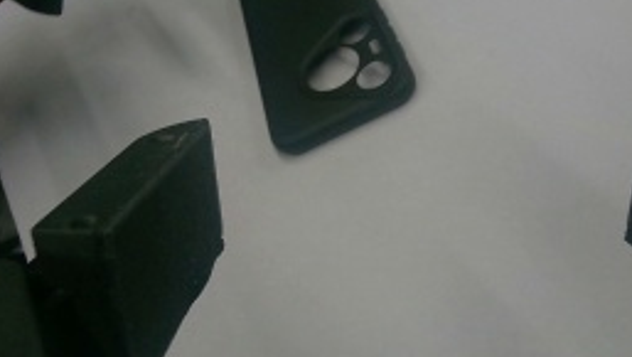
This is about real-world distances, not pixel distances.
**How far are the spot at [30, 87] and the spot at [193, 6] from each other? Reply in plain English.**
They're about 13.4 cm apart.

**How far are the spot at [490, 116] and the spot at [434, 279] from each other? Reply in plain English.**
They're about 7.8 cm apart.

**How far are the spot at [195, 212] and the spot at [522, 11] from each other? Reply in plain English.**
They're about 22.0 cm apart.

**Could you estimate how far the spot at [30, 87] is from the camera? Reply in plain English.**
Roughly 41.1 cm from the viewpoint.

